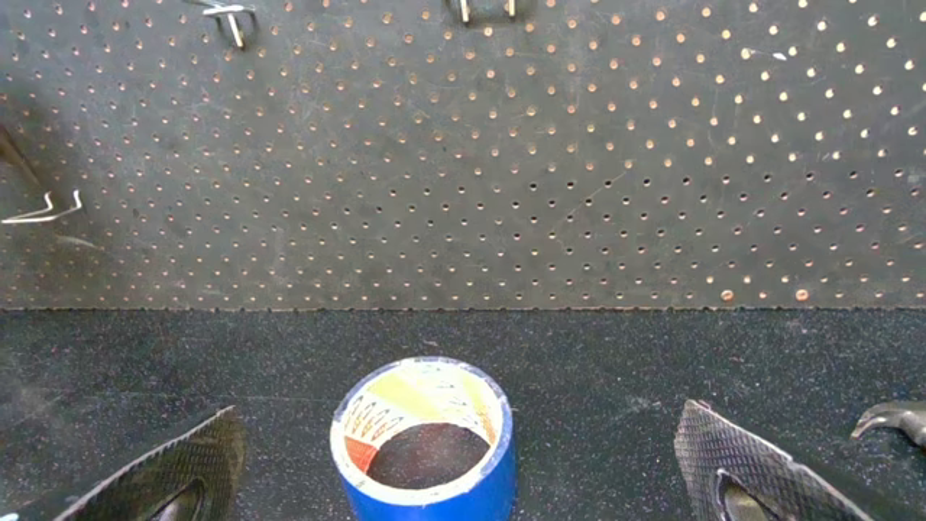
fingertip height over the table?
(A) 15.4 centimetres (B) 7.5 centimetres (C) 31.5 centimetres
(A)
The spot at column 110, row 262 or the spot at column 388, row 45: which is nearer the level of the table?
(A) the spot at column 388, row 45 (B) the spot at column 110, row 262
(B)
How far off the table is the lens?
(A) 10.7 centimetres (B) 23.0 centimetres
(B)
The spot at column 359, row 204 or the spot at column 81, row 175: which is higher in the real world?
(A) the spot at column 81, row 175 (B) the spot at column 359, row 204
(A)
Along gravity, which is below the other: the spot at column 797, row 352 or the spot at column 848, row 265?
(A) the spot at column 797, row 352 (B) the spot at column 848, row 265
(A)
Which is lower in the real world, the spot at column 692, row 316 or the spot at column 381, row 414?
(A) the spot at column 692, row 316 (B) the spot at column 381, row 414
(A)
